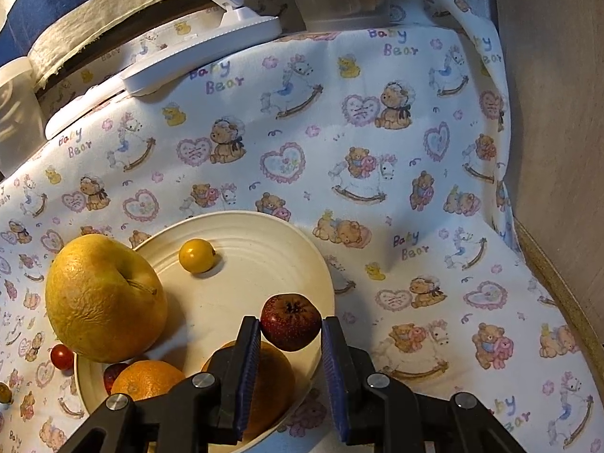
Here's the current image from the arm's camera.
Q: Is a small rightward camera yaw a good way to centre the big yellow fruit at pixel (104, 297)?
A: no
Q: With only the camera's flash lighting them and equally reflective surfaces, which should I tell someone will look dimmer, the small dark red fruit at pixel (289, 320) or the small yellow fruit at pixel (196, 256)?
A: the small yellow fruit
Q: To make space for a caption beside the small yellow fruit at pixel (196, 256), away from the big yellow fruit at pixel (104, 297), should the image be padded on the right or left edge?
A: right
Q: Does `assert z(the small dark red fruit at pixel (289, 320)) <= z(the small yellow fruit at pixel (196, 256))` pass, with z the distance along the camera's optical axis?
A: yes
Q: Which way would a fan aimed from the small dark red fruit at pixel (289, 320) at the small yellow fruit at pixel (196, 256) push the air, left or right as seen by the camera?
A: left
